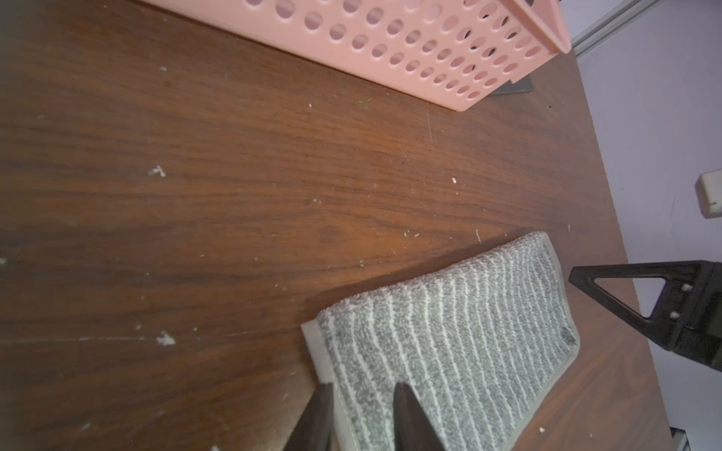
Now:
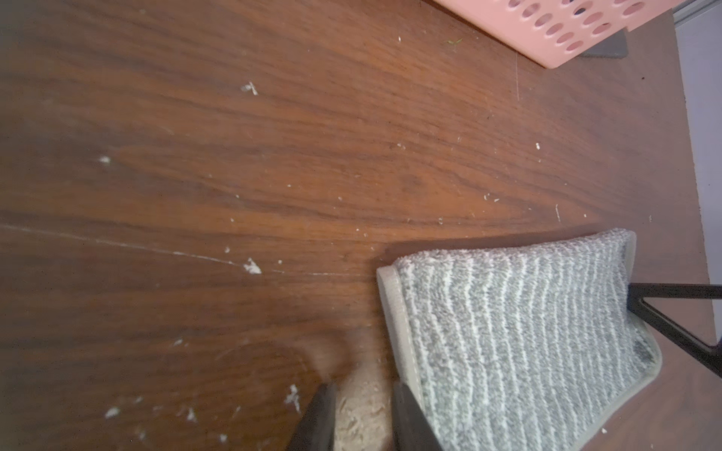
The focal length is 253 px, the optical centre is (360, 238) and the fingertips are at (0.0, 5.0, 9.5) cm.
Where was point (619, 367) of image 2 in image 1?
[546, 352]
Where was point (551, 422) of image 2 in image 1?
[487, 420]
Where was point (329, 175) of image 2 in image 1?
[243, 239]
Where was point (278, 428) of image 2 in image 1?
out of view
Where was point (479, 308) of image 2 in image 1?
[406, 336]
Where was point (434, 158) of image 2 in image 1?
[352, 207]
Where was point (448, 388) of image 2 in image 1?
[379, 419]
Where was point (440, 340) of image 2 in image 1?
[367, 376]
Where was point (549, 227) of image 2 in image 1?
[471, 250]
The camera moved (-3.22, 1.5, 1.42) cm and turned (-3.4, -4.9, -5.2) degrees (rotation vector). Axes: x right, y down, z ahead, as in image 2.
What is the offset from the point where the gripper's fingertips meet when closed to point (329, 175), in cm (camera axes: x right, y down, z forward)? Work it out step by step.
In image 1: (243, 239)
Lens distortion: small
Corrected for the turn = (243, 239) rotated by (3.4, 4.9, 5.2) degrees = (269, 215)
Disparity in x = 269 - 329 = -60 px
Pixels from centre = 269 - 360 = -91 px
Depth = (focal length * move right - pixels from centre * move ahead) / disparity = (253 * (-3.22) - (-91) * 1.42) / (-60) = (-814.66 - (-129.22)) / (-60) = -685.44 / (-60) = 11.4 cm
Right of the camera: about -1.4 cm
Down from the camera: about -2.6 cm
From the fingertips = (right, down, depth) - fingertips = (-1.4, -2.6, 11.4) - (0.0, 5.0, 9.5) = (-1.4, -7.6, 1.9) cm
Between the fingers? no
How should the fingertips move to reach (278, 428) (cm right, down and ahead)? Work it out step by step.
In image 1: out of view, so can't triangulate
Estimated depth: about 9.7 cm
Right of the camera: about -3.2 cm
Down from the camera: about 6.9 cm
From the fingertips = (right, down, depth) - fingertips = (-3.2, 6.9, 9.7) - (0.0, 5.0, 9.5) = (-3.2, 1.9, 0.2) cm
Between the fingers? maybe
